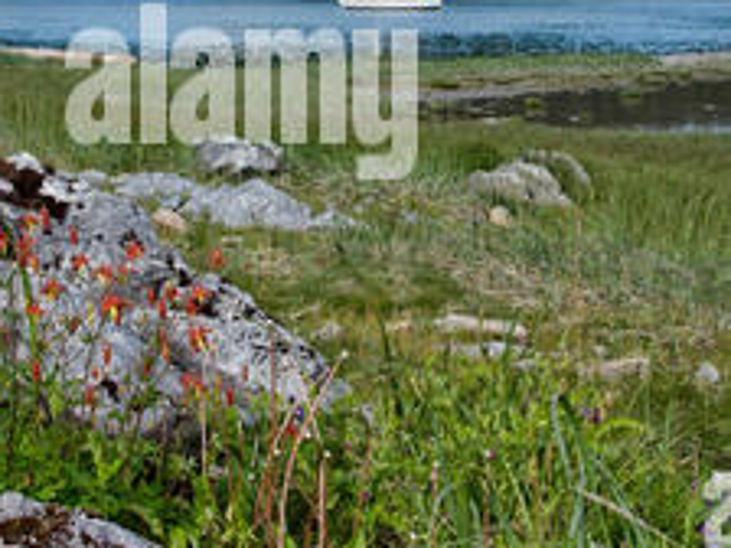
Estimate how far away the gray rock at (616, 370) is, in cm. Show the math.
Endpoints: (582, 373), (650, 363)
True size: about 37.7 cm
Apparent size = sqrt((650 - 582)^2 + (373 - 363)^2) = 69 px
Focal length: about 1120 px
Distance from the camera = focal length * true size / apparent size = 1120 * 37.7 / 69 = 611.9 cm
